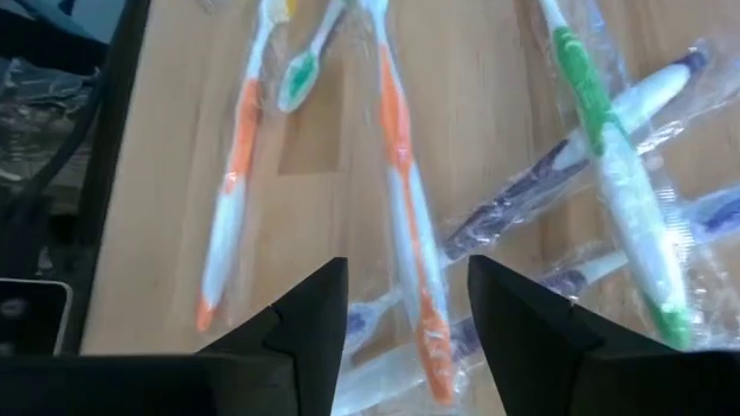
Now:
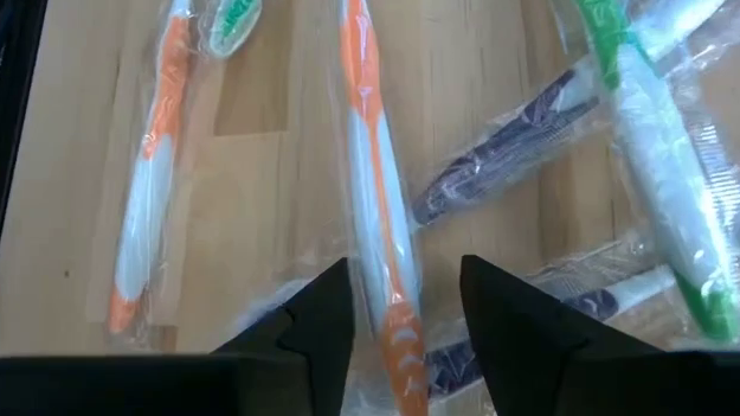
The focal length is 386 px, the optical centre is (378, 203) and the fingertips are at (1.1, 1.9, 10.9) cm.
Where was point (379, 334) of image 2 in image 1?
[414, 332]
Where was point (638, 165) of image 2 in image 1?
[617, 215]
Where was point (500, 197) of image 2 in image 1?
[514, 236]
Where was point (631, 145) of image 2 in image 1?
[612, 199]
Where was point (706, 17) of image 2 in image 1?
[667, 99]
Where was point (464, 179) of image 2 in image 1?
[485, 223]
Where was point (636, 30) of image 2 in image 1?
[616, 112]
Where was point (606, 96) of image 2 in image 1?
[594, 161]
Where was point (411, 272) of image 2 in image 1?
[441, 296]
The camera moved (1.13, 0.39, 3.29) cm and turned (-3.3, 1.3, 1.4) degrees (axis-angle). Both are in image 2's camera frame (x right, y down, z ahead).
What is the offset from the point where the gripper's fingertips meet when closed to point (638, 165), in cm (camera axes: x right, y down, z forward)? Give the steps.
Same point in image 1: (617, 215)
Lens distortion: small
Corrected for the turn = (617, 215) rotated by (3.3, -1.3, -1.4) degrees = (605, 187)
Shift in x = 605 − 638 = -33 px
Pixels from centre = 605 − 378 = 227 px
Depth = (focal length × move right − pixels from centre × move ahead) / shift = (386 × 1.13 − 227 × 3.29) / (-33) = (436.18 − 746.83) / (-33) = -310.65 / (-33) = 9.4 cm
Right of the camera = (x − centre x) × depth / focal length = (638 − 378) × 9.4 / 386 = 6.3 cm
Down from the camera = (y − centre y) × depth / focal length = (165 − 203) × 9.4 / 386 = -0.9 cm
From the fingertips = (right, down, depth) − fingertips = (6.3, -0.9, 9.4) − (1.1, 1.9, 10.9) = (5.2, -2.8, -1.5) cm
Would closing now pinch that exact spot? no
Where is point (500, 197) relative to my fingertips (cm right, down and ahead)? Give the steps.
Same point in image 1: (514, 236)
Lens distortion: small, but the parallax is too slight for a reliable depth
Estimated depth ≈ 11.2 cm
Right of the camera = (x − centre x) × depth / focal length = (500 − 378) × 11.2 / 386 = 3.5 cm
Down from the camera = (y − centre y) × depth / focal length = (197 − 203) × 11.2 / 386 = -0.2 cm
From the fingertips = (right, down, depth) − fingertips = (3.5, -0.2, 11.2) − (1.1, 1.9, 10.9) = (2.4, -2.1, 0.3) cm
Would closing now pinch that exact spot? no
